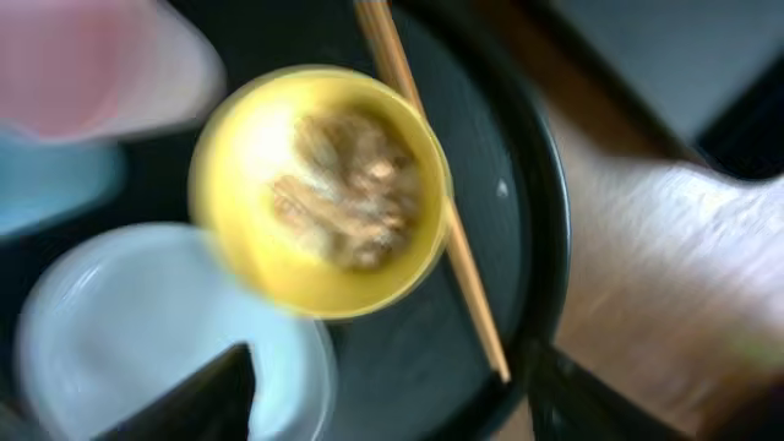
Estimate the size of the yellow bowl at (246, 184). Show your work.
Real size ≈ 15.2 cm
Edges: (225, 100), (423, 278)
Apparent size = √((423 - 225)² + (278 - 100)²) = 266 px
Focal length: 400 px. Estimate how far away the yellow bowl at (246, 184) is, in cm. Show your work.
Depth = focal length × real size / apparent size = 400 × 15.2 / 266 = 22.9 cm
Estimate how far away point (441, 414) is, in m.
0.269
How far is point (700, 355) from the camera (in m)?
0.259
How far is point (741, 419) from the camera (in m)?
0.267
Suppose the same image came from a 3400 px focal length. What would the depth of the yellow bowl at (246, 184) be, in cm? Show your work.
Depth = focal length × real size / apparent size = 3400 × 15.2 / 266 = 194.3 cm
